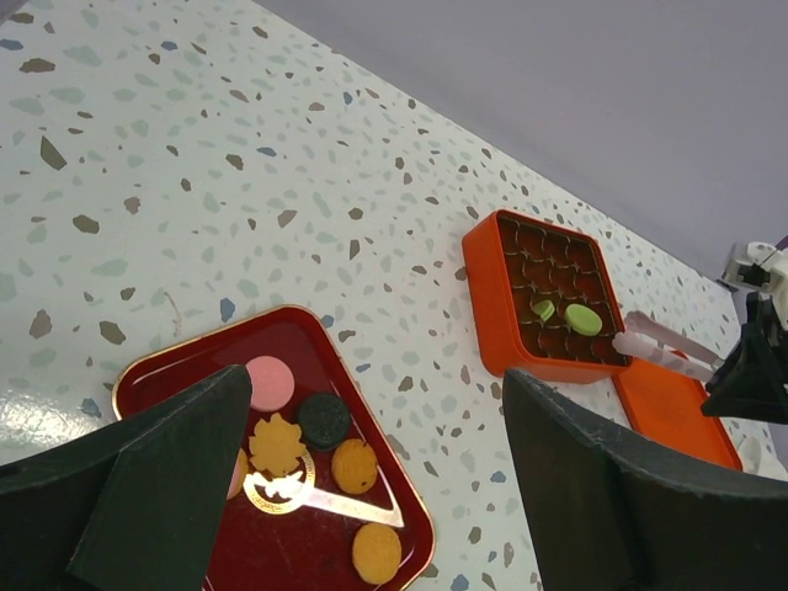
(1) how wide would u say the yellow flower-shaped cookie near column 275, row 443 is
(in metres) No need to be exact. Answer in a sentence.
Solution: Measured across, the yellow flower-shaped cookie near column 275, row 443 comes to 0.04 m.
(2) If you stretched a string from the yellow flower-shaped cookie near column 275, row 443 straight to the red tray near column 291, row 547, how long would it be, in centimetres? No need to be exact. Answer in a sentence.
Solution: The distance separating the yellow flower-shaped cookie near column 275, row 443 and the red tray near column 291, row 547 is roughly 7 cm.
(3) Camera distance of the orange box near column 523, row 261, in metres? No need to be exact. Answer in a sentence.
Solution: From where the picture was taken, the orange box near column 523, row 261 is about 0.56 m away.
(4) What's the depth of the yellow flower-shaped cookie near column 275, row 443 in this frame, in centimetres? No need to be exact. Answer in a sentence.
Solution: From the lens, the yellow flower-shaped cookie near column 275, row 443 is about 36 cm away.
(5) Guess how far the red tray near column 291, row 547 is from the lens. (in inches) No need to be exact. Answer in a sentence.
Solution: The camera sees the red tray near column 291, row 547 at a depth of 14 in.
